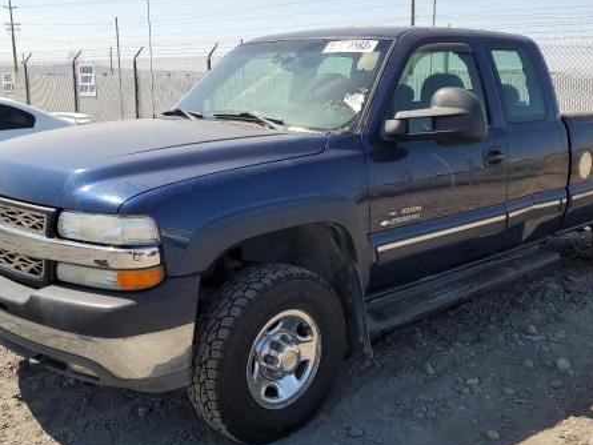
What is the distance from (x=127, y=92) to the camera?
65.9 ft

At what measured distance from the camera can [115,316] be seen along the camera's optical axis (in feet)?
8.88

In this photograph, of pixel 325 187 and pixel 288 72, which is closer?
pixel 325 187

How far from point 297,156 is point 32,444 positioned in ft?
6.03

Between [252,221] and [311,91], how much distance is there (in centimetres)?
121

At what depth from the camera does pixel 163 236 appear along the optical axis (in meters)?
2.76

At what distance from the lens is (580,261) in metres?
6.23

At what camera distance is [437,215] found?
155 inches

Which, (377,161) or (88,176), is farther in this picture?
(377,161)

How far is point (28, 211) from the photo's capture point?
3029 mm

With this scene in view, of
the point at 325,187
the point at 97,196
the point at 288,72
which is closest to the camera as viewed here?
the point at 97,196

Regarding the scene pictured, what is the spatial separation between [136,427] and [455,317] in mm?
2372

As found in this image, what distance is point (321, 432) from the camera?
3.39 m

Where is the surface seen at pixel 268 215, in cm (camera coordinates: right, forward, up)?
(-12, 306, 3)

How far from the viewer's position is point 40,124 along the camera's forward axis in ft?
27.3

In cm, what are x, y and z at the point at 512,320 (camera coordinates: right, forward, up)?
(152, 480, -69)

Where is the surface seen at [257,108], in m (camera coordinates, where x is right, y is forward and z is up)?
(-0.22, 4.02, 0.66)

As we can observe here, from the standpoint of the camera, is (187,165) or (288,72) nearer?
(187,165)

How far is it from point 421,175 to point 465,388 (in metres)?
1.23

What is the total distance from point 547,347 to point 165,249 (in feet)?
9.17

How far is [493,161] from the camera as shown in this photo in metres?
4.24

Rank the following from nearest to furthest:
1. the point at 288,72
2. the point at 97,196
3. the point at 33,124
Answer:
the point at 97,196
the point at 288,72
the point at 33,124

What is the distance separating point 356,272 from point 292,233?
15.1 inches
